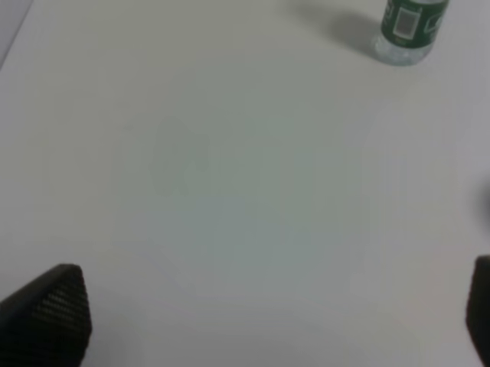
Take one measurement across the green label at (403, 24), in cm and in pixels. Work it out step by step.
Physical size ≈ 5.3 cm
Endpoints: (382, 24), (439, 24)
Size in pixels = 439 - 382 = 57 px
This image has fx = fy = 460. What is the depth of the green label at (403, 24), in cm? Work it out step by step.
Distance = focal length * physical size / size in pixels = 460 * 5.3 / 57 = 42.8 cm
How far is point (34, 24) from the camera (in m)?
0.534
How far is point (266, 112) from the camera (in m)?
0.440
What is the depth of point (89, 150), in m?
0.410
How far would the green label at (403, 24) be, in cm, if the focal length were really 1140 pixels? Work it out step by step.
Distance = focal length * physical size / size in pixels = 1140 * 5.3 / 57 = 106.0 cm
